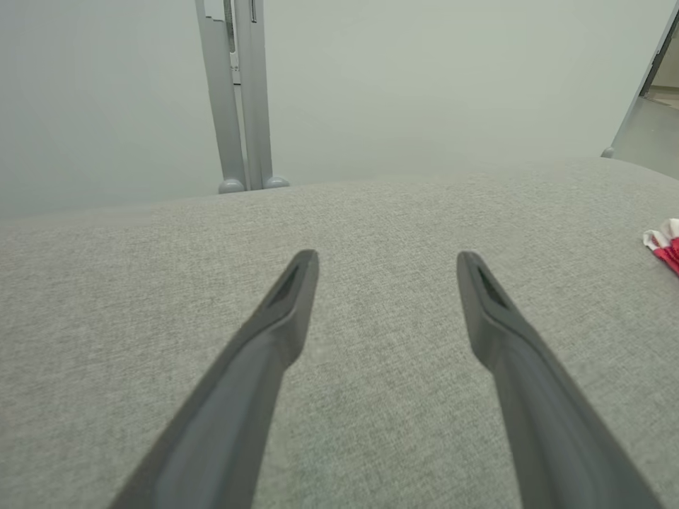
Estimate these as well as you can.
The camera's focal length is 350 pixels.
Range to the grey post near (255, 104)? In this image, the depth of the grey post near (255, 104) is roughly 0.522 m.
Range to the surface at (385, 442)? In this image, the depth of the surface at (385, 442) is roughly 0.123 m.
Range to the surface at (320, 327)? In this image, the depth of the surface at (320, 327) is roughly 0.164 m.
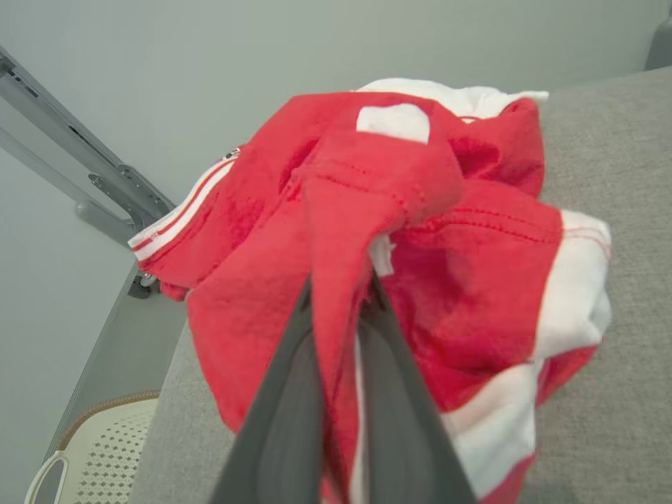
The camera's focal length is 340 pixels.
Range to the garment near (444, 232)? In this image, the depth of the garment near (444, 232) is roughly 0.116 m.
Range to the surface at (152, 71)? In this image, the depth of the surface at (152, 71) is roughly 0.545 m.
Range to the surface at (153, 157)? In this image, the depth of the surface at (153, 157) is roughly 0.705 m.
